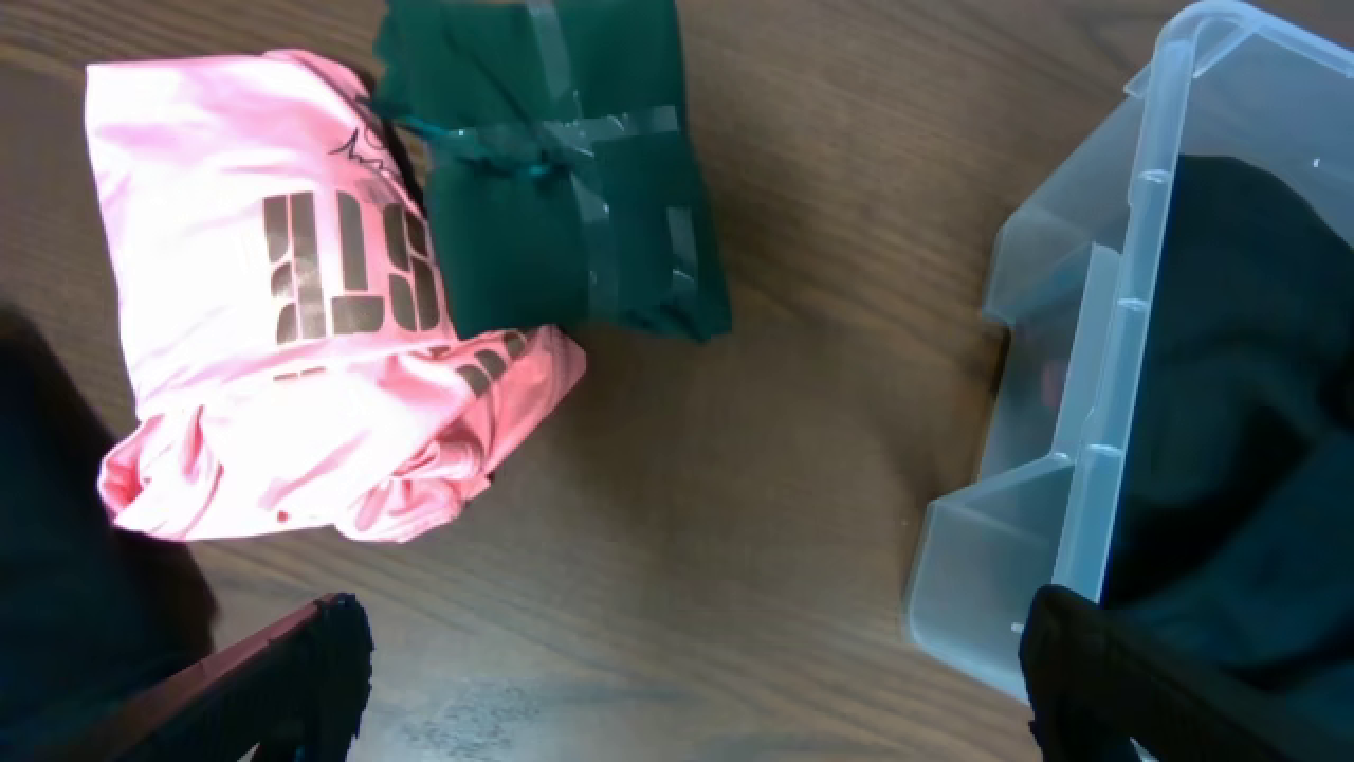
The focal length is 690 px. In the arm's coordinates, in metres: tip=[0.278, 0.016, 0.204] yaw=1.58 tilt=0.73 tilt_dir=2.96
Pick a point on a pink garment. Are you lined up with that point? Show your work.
Pink garment: pixel (331, 415)
Where the gripper would land, going straight down: (597, 583)
Gap right in the picture ≈ -0.105 m
Gap up in the picture ≈ 0.062 m
Picture right, in the arm's axes = (cos(yaw), sin(yaw)) = (cos(1.58), sin(1.58)) = (-0.009, 1.000)
Picture up, in the arm's axes = (-sin(yaw), cos(yaw)) = (-1.000, -0.009)
Move = gap right × picture right + gap up × picture up = -0.105 × (-0.009, 1.000) + 0.062 × (-1.000, -0.009) = (-0.061, -0.106) m
Goal = tip + move = (0.278, 0.016) + (-0.061, -0.106) = (0.217, -0.090) m
Length of the move = √((-0.061)² + (-0.106)²) = 0.122 m
Lined up (within 0.02 m)? 0.122 ≥ 0.02, so no
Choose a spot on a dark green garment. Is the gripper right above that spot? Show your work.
Dark green garment: pixel (510, 73)
Where the gripper would land, going straight down: (597, 583)
Gap right in the picture ≈ -0.049 m
Gap up in the picture ≈ 0.214 m
Picture right, in the arm's axes = (cos(yaw), sin(yaw)) = (cos(1.58), sin(1.58)) = (-0.009, 1.000)
Picture up, in the arm's axes = (-sin(yaw), cos(yaw)) = (-1.000, -0.009)
Move = gap right × picture right + gap up × picture up = -0.049 × (-0.009, 1.000) + 0.214 × (-1.000, -0.009) = (-0.214, -0.051) m
Goal = tip + move = (0.278, 0.016) + (-0.214, -0.051) = (0.064, -0.035) m
Length of the move = √((-0.214)² + (-0.051)²) = 0.220 m
Lined up (within 0.02 m)? 0.220 ≥ 0.02, so no
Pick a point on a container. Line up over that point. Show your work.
Container: pixel (1242, 87)
Where the gripper would land, going straight down: (597, 583)
Gap right in the picture ≈ 0.240 m
Gap up in the picture ≈ 0.193 m
Picture right, in the arm's axes = (cos(yaw), sin(yaw)) = (cos(1.58), sin(1.58)) = (-0.009, 1.000)
Picture up, in the arm's axes = (-sin(yaw), cos(yaw)) = (-1.000, -0.009)
Move = gap right × picture right + gap up × picture up = 0.240 × (-0.009, 1.000) + 0.193 × (-1.000, -0.009) = (-0.195, 0.238) m
Goal = tip + move = (0.278, 0.016) + (-0.195, 0.238) = (0.083, 0.254) m
Length of the move = √((-0.195)² + 0.238²) = 0.308 m
Already lined up (within 0.02 m)? 0.308 ≥ 0.02, so no
